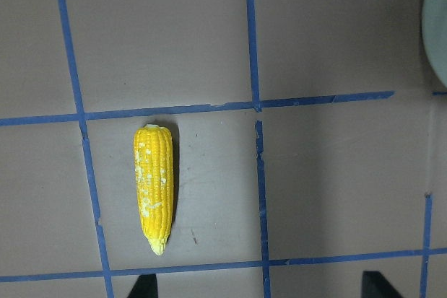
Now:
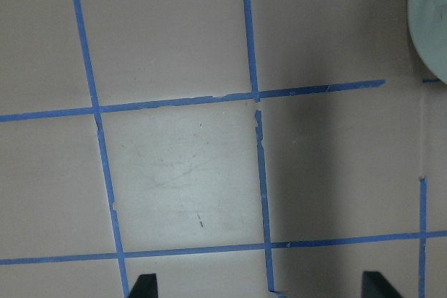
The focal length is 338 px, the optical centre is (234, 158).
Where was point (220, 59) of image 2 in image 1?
[219, 65]
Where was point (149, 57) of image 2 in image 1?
[140, 60]
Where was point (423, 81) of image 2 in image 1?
[434, 93]
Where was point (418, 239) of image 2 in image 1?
[421, 256]
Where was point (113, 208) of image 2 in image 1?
[99, 224]
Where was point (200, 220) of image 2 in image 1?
[194, 236]
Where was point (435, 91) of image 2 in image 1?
[445, 104]
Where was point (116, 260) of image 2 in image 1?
[102, 278]
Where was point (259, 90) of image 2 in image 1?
[261, 99]
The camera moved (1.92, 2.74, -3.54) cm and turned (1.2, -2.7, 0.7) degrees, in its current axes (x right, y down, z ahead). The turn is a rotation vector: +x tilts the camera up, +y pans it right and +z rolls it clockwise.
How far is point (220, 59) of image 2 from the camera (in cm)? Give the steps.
Same point in image 1: (219, 65)
Lens distortion: small
Without the rotation = (219, 65) rotated by (-1.2, 2.7, -0.7) degrees = (234, 73)
Shift in x = 234 - 220 = 14 px
Pixels from centre = 234 - 234 = 0 px
Depth = (focal length * move right - pixels from centre * move ahead) / shift = (338 * 1.92 - 0 * (-3.54)) / 14 = (648.96 - 0) / 14 = 648.96 / 14 = 46.4 cm
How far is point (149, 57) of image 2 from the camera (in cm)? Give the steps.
Same point in image 1: (140, 60)
Lens distortion: small
Without the rotation = (140, 60) rotated by (-1.2, 2.7, -0.7) degrees = (156, 70)
Shift in y = 70 - 57 = 13 px
Pixels from centre = 70 - 158 = -88 px
Depth = (focal length * move down - pixels from centre * move ahead) / shift = (338 * 2.74 - (-88) * (-3.54)) / 13 = (926.12 - 311.52) / 13 = 614.6 / 13 = 47.3 cm
